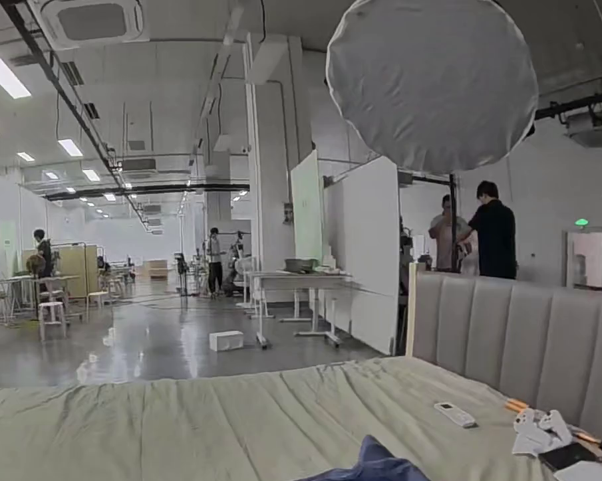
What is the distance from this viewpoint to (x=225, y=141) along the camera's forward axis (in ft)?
25.422

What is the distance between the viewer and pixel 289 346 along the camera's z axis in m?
3.742

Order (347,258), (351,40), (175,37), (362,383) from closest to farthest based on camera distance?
(362,383) < (351,40) < (347,258) < (175,37)

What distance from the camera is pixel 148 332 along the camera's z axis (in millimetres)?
4253

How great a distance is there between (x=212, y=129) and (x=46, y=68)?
13.637 ft

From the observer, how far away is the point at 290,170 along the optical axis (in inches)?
259.72

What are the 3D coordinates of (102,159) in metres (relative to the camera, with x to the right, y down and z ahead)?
(-3.987, -1.893, 7.187)

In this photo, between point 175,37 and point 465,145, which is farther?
point 175,37

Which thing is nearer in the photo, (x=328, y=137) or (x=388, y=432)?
(x=388, y=432)

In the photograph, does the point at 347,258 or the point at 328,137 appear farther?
the point at 328,137

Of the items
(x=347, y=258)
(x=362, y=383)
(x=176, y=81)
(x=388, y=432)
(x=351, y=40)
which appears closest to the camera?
(x=388, y=432)

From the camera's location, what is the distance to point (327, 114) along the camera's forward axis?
707.9 cm

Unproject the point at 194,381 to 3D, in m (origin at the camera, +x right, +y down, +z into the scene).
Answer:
(-0.341, 0.461, 1.144)

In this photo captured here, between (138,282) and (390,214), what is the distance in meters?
5.216

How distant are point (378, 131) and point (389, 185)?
1.733 meters

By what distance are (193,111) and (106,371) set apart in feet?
21.811

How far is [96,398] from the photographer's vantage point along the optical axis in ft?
3.003

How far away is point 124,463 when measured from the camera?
0.586m

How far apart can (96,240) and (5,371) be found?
456.1cm

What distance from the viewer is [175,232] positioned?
740.7 cm

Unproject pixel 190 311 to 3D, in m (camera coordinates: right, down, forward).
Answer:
(-1.755, 1.116, 5.809)

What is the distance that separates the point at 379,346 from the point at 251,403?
2.632 m

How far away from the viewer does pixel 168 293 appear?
22.704ft
